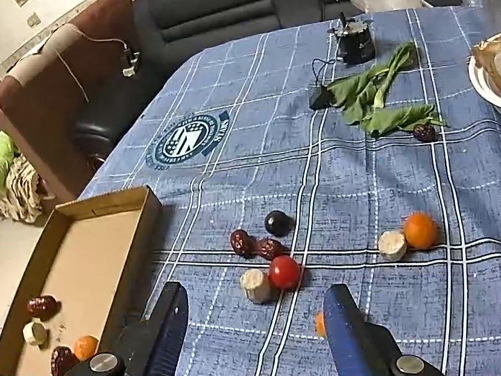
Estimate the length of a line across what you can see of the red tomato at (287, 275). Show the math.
Physical span ≈ 3.4 cm
Edge pixels: (270, 263), (299, 284)
Apparent span = sqrt((299 - 270)^2 + (284 - 263)^2) = 36 px
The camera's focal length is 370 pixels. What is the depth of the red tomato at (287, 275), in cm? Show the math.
Depth = focal length * physical span / apparent span = 370 * 3.4 / 36 = 34.9 cm
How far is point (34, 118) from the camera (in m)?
1.484
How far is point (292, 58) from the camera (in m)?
0.656
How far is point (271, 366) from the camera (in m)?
0.299
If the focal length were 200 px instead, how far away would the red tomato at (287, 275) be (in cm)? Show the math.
Depth = focal length * physical span / apparent span = 200 * 3.4 / 36 = 18.9 cm
